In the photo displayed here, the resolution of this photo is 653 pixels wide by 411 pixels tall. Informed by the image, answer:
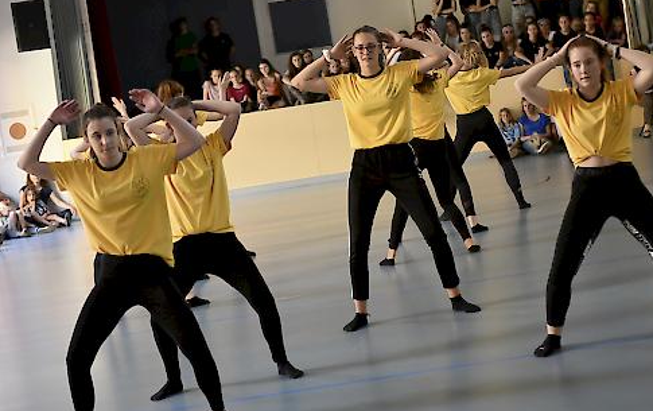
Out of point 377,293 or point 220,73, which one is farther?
point 220,73

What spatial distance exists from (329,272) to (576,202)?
367 cm

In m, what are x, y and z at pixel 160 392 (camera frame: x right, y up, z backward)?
(-0.77, -0.87, -5.84)

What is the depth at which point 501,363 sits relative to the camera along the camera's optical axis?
5386 mm

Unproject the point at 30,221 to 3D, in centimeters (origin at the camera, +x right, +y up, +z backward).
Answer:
(-400, -22, -1695)

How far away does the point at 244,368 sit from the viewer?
6168 mm

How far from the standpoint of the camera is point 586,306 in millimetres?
6271

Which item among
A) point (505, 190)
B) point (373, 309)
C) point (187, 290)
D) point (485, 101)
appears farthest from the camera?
point (505, 190)

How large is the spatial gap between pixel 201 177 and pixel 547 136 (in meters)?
10.8

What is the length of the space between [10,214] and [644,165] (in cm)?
842

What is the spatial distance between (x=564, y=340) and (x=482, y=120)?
4.62 m

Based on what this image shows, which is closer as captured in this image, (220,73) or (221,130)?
(221,130)

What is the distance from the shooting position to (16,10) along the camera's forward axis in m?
18.3

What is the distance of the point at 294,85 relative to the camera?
6.59 m

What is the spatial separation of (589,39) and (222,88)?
283 centimetres

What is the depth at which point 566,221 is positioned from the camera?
535 centimetres

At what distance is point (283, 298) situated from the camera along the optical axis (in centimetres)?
808

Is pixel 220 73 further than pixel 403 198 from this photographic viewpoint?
Yes

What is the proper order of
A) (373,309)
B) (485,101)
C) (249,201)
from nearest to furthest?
(373,309)
(485,101)
(249,201)

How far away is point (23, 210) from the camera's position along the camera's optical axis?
16.9m

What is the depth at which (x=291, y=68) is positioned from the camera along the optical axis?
17.2 m

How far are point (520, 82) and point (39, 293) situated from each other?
603cm

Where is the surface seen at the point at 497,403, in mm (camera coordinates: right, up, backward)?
(648, -750, -4782)
